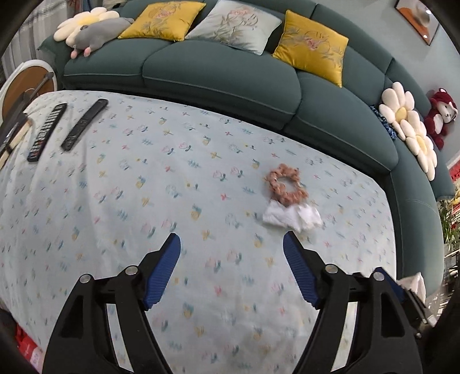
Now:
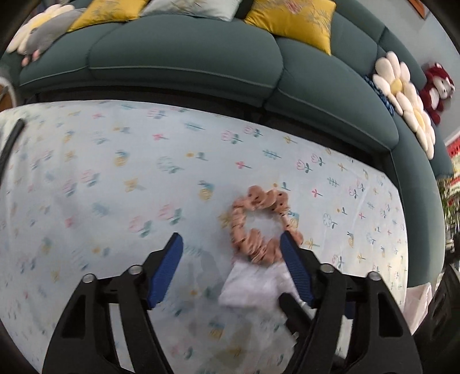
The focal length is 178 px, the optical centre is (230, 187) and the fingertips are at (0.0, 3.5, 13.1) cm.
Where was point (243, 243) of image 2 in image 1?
[277, 188]
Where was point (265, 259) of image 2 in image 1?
[288, 199]
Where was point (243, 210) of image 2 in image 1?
[276, 174]
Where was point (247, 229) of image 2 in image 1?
[278, 182]
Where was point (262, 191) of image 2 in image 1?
[286, 167]
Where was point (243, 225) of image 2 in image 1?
[276, 180]
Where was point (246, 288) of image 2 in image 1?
[278, 213]
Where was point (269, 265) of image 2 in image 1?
[289, 205]
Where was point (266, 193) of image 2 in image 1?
[288, 169]
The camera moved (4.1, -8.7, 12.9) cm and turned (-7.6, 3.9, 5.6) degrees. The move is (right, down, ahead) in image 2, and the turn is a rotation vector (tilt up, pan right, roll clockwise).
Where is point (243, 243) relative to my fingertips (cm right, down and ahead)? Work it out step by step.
In image 1: (277, 188)
Lens distortion: small
Corrected for the turn = (277, 188) rotated by (7.6, -3.9, -5.6) degrees = (263, 160)
Parallax in y = 160 - 243 = -83 px
Pixels from centre = 160 - 187 = -27 px
Depth = (focal length · move down - pixels from centre · move ahead) / parallax = (178 · (-8.7) - (-27) · 12.9) / (-83) = (-1548.6 - (-348.3)) / (-83) = -1200.3 / (-83) = 14.5 cm
Right of the camera ≈ 1.1 cm
Down from the camera ≈ 4.8 cm
From the fingertips = (right, down, depth) - fingertips = (1.1, 4.8, 14.5) - (0.0, 3.5, 13.1) = (1.1, 1.3, 1.4) cm
Between the fingers? maybe
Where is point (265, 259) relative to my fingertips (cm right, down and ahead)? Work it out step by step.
In image 1: (288, 199)
Lens distortion: small
Corrected for the turn = (288, 199) rotated by (7.6, -3.9, -5.6) degrees = (275, 170)
Parallax in y = 170 - 259 = -89 px
Pixels from centre = 170 - 187 = -17 px
Depth = (focal length · move down - pixels from centre · move ahead) / parallax = (178 · (-8.7) - (-17) · 12.9) / (-89) = (-1548.6 - (-219.3)) / (-89) = -1329.3 / (-89) = 14.9 cm
Right of the camera ≈ 3.2 cm
Down from the camera ≈ 6.6 cm
From the fingertips = (right, down, depth) - fingertips = (3.2, 6.6, 14.9) - (0.0, 3.5, 13.1) = (3.2, 3.1, 1.8) cm
Between the fingers? no
